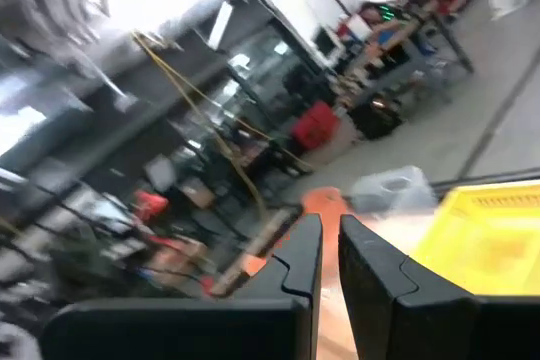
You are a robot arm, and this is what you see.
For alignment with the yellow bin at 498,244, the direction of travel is right.
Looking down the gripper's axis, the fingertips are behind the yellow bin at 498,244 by 0.17 meters.
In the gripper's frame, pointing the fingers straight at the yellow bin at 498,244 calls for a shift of 0.18 meters right and 0.11 meters down.
